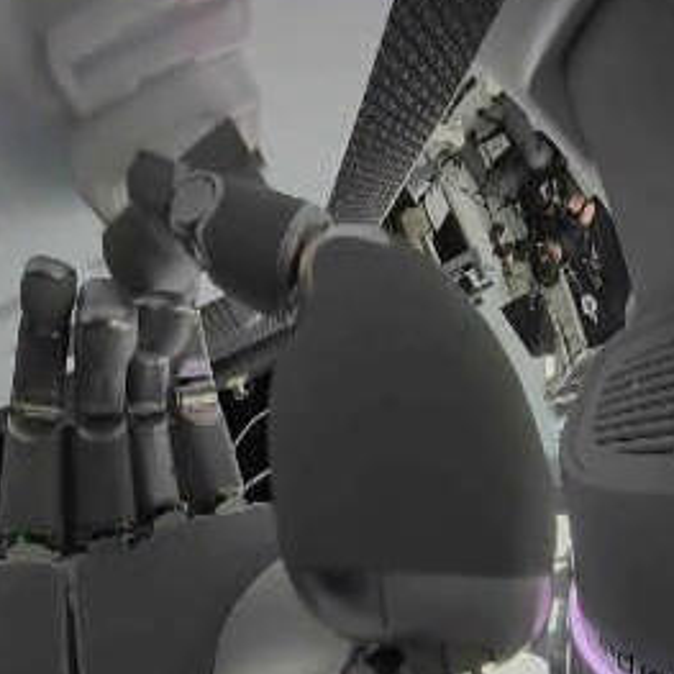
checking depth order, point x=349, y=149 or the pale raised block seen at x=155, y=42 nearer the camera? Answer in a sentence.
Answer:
Comparing point x=349, y=149 with the pale raised block seen at x=155, y=42, the nearer to the camera is the pale raised block seen at x=155, y=42.
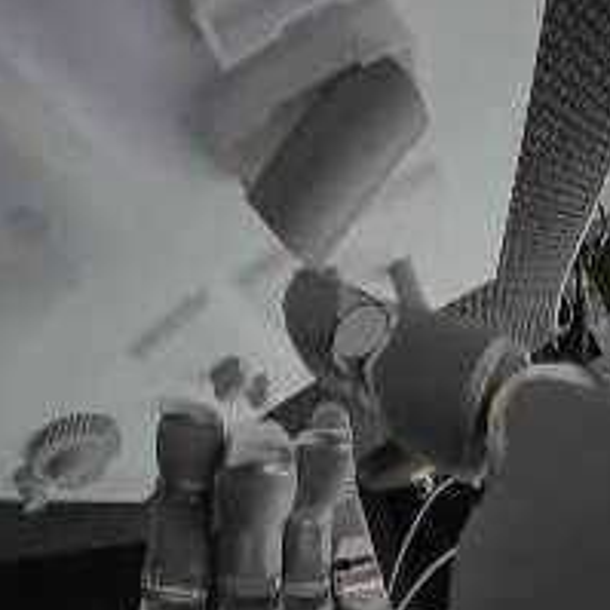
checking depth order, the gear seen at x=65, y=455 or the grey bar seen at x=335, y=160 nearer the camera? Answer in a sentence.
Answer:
Comparing the gear seen at x=65, y=455 with the grey bar seen at x=335, y=160, the nearer to the camera is the grey bar.
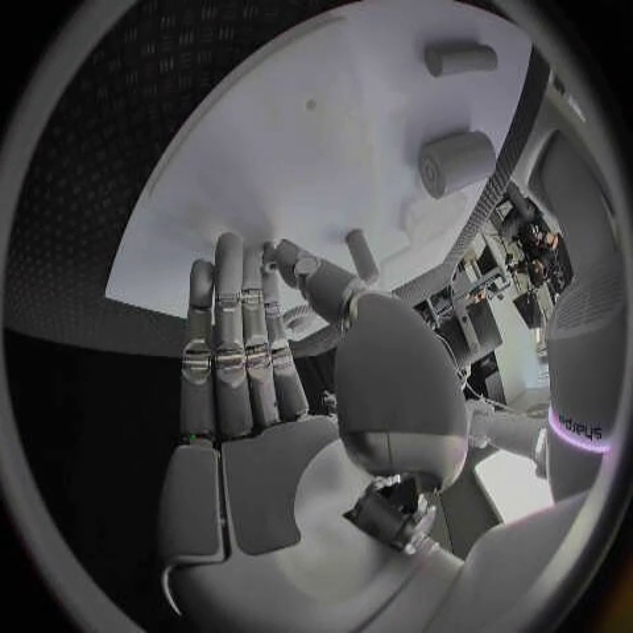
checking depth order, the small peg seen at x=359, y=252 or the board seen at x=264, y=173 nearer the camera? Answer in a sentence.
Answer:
Comparing the small peg seen at x=359, y=252 with the board seen at x=264, y=173, the nearer to the camera is the board.
